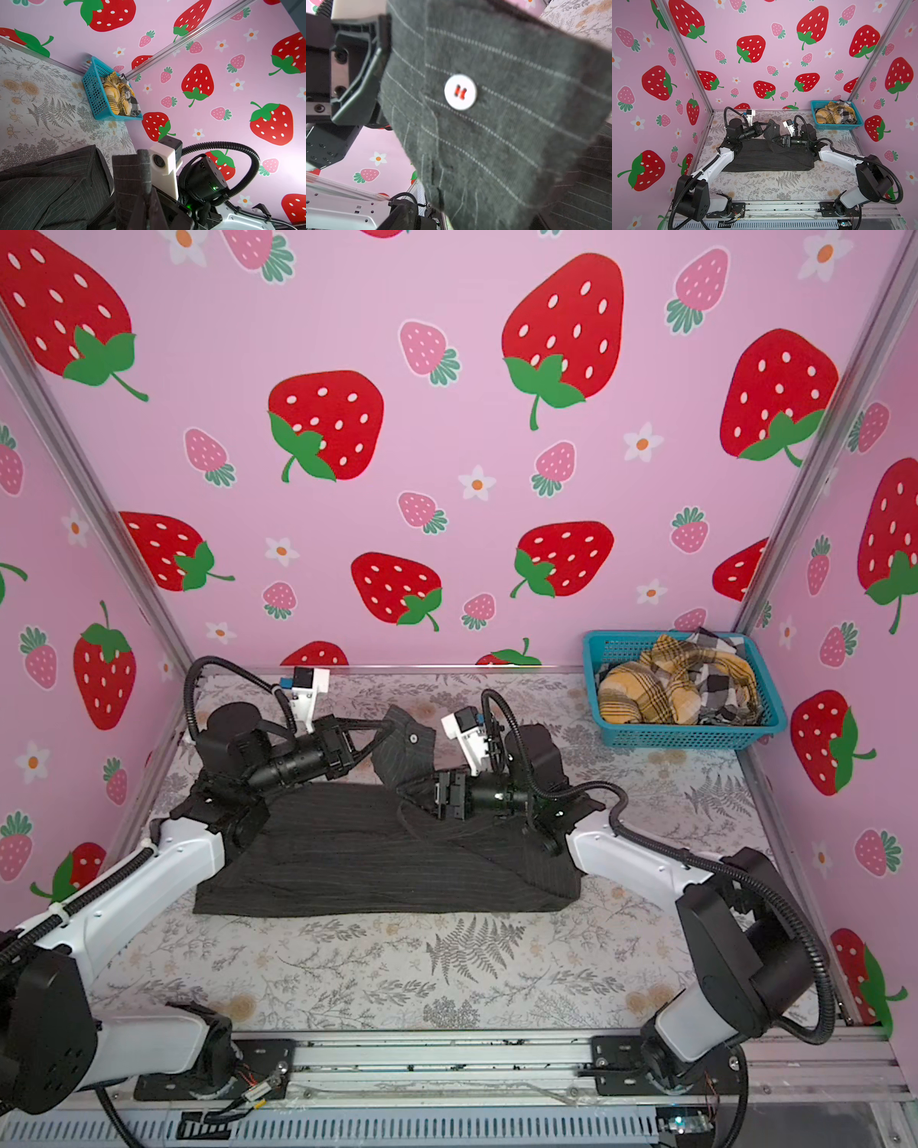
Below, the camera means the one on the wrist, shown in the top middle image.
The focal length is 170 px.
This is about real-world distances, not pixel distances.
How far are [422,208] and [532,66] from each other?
0.621m

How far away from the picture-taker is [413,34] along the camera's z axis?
67mm

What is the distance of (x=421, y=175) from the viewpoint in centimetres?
7.6

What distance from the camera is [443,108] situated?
0.065m

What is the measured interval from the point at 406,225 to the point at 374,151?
2.208ft

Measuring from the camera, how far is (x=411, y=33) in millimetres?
68

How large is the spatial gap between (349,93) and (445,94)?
0.070 metres

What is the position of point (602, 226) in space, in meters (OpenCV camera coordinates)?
(0.180, 0.131, 0.195)

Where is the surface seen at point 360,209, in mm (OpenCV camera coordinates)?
(-213, 194, 371)

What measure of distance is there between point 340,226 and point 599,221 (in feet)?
1.485

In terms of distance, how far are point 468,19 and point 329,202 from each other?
45.2 cm

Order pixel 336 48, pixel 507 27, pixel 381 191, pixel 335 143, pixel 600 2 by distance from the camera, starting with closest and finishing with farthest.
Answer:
1. pixel 507 27
2. pixel 336 48
3. pixel 335 143
4. pixel 600 2
5. pixel 381 191

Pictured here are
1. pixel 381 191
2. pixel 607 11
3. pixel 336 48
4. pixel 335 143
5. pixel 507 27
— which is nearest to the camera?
pixel 507 27

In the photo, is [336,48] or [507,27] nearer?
[507,27]

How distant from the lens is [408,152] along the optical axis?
0.080 meters

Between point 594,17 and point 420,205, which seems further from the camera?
point 420,205

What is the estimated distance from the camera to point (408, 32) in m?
0.069

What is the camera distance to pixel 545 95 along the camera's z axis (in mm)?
45

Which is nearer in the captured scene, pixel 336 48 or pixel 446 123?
pixel 446 123

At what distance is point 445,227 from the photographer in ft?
1.456

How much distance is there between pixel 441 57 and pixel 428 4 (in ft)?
0.058

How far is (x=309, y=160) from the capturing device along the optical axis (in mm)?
228

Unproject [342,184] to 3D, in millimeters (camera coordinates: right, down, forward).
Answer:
(-456, 258, 678)
